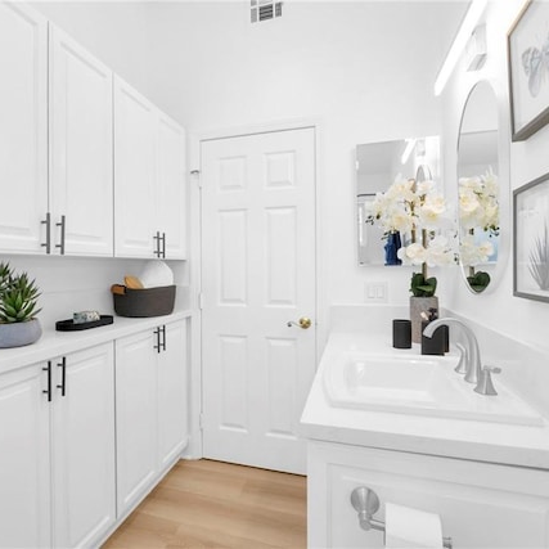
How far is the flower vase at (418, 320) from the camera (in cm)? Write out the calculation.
Edges: (417, 296), (417, 343)
True size ≈ 21.7 cm
Size in pixels = 343 - 296 = 47 px
Focal length ≈ 380 px
Distance from the camera = focal length * true size / size in pixels = 380 * 21.7 / 47 = 175.4 cm
